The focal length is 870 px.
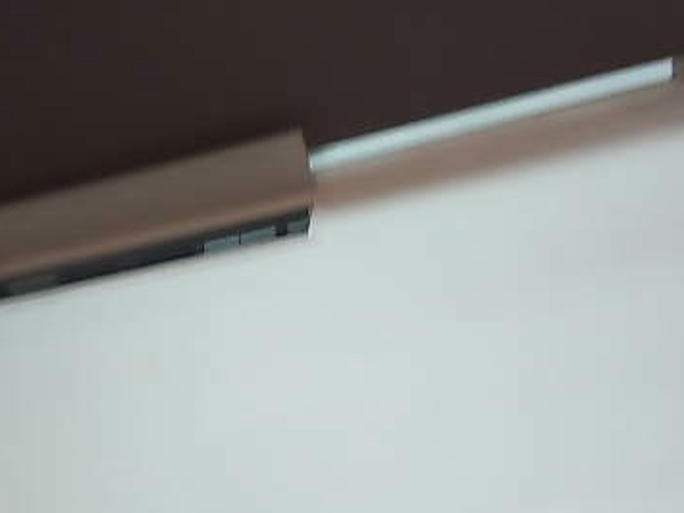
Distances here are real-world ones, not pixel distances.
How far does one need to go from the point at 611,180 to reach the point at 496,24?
17.5cm

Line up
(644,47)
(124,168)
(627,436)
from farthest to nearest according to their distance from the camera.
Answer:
1. (124,168)
2. (644,47)
3. (627,436)

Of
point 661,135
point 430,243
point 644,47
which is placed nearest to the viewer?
point 430,243

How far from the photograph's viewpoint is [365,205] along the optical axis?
731mm

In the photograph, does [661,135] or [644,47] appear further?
[644,47]

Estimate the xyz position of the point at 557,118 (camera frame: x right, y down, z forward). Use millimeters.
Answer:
(183, -116, 783)

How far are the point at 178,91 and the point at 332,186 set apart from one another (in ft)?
0.522

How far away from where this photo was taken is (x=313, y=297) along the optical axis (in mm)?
615

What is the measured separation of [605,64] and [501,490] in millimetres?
466

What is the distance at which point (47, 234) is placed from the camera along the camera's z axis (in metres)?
0.822

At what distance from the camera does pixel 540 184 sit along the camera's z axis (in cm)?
67.9

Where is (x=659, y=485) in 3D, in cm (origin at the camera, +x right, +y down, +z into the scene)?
(13.7, 9.9, 38.6)

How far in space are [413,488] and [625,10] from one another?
47.9 cm

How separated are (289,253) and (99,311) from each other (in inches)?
6.32

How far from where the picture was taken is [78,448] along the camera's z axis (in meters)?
0.523

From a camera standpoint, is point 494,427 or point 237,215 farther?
point 237,215

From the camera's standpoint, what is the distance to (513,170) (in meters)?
0.713

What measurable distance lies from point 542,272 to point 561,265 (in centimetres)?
1.4

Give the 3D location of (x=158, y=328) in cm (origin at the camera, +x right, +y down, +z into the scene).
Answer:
(-13.5, 5.3, 63.4)

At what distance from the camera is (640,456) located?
0.403m

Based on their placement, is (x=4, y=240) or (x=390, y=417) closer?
(x=390, y=417)

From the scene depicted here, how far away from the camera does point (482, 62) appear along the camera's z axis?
29.96 inches

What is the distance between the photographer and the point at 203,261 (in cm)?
71.8
